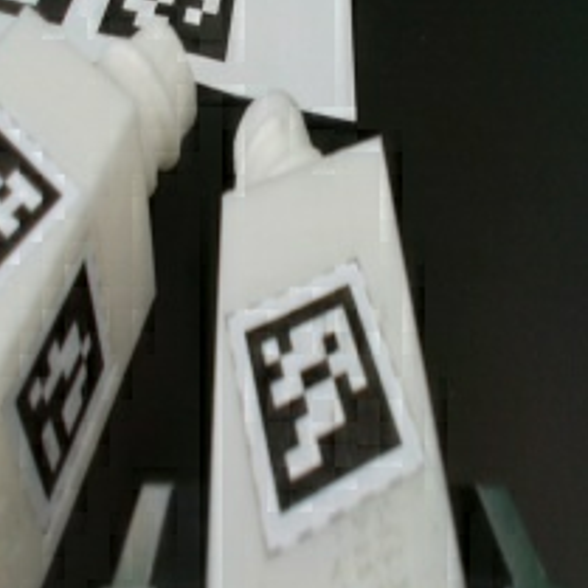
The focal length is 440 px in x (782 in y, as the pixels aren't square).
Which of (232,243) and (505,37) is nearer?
(232,243)

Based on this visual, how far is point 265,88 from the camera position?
0.160 m

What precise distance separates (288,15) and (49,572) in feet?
0.471

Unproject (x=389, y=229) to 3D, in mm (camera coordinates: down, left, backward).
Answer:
(-6, -15, -70)

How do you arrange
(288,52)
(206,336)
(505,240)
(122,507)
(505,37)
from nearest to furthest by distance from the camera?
(122,507) → (206,336) → (505,240) → (288,52) → (505,37)

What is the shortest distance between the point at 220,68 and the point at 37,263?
0.101 m

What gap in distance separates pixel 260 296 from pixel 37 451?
0.137ft

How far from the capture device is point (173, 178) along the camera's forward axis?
5.32 inches

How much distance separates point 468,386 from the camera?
11.8cm

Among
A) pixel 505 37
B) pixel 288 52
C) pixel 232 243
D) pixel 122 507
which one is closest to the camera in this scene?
pixel 232 243

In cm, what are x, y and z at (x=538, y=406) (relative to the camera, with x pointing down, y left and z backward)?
(1.7, -6.5, -11.8)

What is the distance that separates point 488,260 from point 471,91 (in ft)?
0.189

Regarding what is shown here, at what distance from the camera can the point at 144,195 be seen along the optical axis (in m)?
0.101

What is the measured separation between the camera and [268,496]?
5.2 cm

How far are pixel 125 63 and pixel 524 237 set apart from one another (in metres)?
0.124

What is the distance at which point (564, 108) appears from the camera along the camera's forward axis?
0.182 meters

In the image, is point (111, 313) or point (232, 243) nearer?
point (232, 243)

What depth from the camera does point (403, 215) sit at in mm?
142

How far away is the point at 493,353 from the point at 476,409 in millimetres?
14

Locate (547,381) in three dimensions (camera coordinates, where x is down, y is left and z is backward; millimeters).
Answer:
(13, -69, -122)

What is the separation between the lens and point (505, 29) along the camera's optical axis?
204 mm

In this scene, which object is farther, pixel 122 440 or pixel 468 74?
pixel 468 74

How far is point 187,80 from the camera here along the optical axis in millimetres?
121
